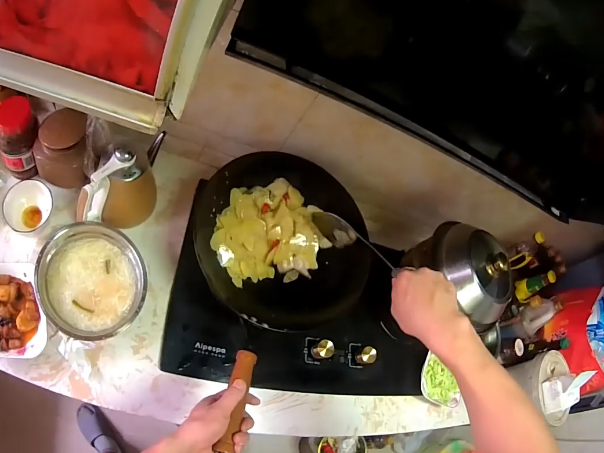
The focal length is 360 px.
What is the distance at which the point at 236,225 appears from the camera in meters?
0.636

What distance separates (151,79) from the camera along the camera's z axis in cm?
18.3

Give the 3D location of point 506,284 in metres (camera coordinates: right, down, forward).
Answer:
(0.420, 0.126, 0.646)

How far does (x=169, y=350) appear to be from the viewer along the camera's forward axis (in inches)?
23.01

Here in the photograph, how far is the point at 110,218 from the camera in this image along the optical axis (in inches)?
24.16

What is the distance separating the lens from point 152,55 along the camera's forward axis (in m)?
0.170

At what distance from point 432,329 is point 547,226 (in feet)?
2.538

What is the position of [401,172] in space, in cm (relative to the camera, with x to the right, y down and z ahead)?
(22.7, -12.2, 78.9)

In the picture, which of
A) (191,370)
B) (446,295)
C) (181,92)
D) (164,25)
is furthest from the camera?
(191,370)

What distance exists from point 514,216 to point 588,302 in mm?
340

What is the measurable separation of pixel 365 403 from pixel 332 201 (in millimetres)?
437

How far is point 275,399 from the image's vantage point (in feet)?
2.079

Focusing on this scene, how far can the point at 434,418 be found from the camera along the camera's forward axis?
2.399 ft

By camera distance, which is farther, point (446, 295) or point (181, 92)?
point (446, 295)

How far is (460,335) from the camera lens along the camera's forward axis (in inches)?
13.96

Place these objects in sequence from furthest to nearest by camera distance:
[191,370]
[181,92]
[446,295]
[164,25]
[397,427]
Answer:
[397,427] > [191,370] > [446,295] > [181,92] > [164,25]

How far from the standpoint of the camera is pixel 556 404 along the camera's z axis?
590mm

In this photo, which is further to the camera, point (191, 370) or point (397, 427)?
point (397, 427)

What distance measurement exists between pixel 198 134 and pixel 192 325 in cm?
39.2

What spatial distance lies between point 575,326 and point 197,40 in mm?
989

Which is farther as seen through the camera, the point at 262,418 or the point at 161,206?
the point at 161,206

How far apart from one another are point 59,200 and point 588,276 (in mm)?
1410

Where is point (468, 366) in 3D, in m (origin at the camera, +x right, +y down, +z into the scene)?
(0.173, 0.153, 0.330)
